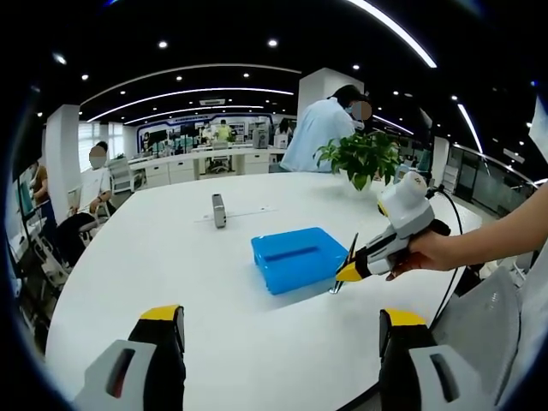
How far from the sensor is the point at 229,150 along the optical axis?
9.379 ft

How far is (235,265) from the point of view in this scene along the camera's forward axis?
364mm

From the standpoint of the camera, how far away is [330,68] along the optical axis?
227.1 cm

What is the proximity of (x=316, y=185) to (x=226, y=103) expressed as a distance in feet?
17.351

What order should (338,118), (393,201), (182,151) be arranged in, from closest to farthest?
(393,201) < (338,118) < (182,151)

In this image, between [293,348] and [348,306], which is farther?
[348,306]

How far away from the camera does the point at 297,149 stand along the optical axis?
1.291 m

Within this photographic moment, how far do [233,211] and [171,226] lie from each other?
21.7cm

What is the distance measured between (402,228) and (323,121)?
3.796ft

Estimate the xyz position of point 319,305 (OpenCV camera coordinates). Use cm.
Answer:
(6.2, 14.4, 28.2)

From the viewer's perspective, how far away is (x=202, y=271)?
0.338 m

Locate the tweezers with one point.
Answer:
(351, 250)

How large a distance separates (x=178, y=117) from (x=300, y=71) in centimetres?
390.8

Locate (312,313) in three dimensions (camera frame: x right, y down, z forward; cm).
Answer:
(4.6, 15.1, 26.6)

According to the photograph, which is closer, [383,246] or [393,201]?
[393,201]

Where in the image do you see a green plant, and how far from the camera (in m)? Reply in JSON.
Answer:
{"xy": [364, 157], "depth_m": 0.616}

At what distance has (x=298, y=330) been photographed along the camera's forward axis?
23.7 cm

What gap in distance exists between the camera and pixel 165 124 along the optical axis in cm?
420.5

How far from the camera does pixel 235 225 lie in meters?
0.520
